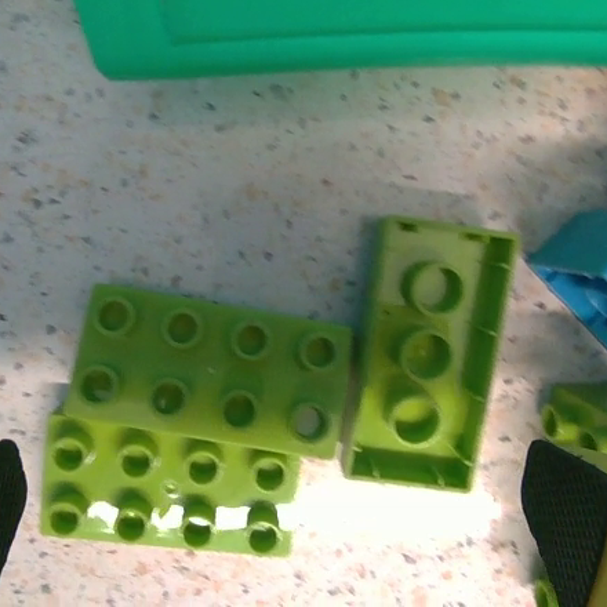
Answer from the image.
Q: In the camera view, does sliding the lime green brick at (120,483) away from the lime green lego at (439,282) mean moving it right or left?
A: left
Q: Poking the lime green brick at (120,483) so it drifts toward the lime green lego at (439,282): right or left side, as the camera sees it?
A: left
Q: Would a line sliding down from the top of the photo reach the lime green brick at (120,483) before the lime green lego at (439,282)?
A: no
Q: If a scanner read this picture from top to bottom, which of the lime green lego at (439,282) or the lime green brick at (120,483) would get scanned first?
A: the lime green lego
